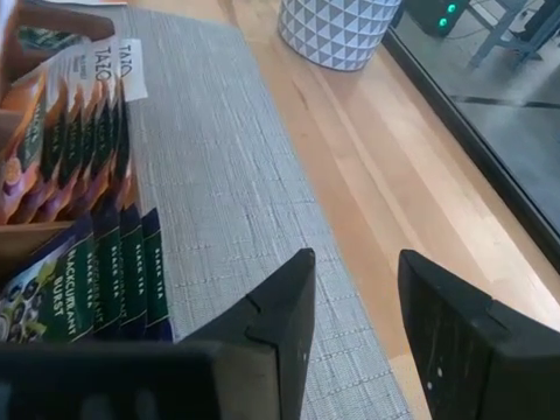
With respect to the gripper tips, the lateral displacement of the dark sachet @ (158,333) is 76mm left.
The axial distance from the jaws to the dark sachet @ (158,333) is 26mm.
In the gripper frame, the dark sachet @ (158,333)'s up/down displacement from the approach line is 41mm down.
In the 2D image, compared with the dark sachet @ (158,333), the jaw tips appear higher.
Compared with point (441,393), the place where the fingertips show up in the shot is higher.
